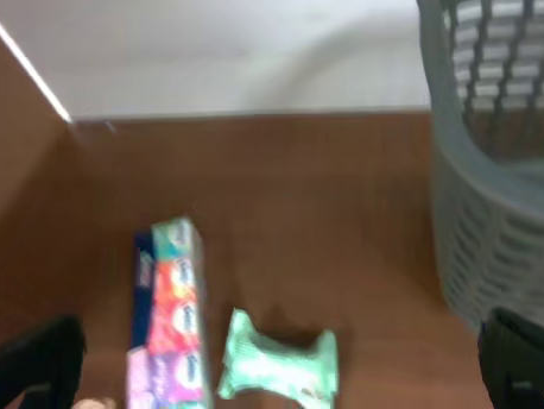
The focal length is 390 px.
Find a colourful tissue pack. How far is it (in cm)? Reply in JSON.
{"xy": [164, 314], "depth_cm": 41.5}
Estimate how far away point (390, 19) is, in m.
0.532
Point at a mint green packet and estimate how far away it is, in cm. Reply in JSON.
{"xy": [278, 362], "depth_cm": 37.2}
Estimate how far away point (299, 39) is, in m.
0.571
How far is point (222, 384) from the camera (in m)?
0.398
